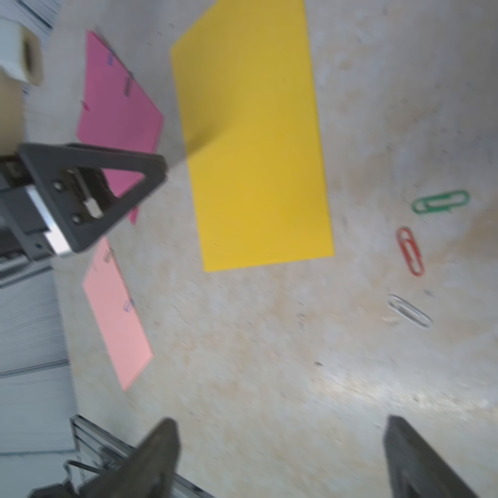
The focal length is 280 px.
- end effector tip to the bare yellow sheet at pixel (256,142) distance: 20 centimeters
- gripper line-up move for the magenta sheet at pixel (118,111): left 22 centimeters; up 9 centimeters
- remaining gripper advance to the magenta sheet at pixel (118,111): 34 centimeters
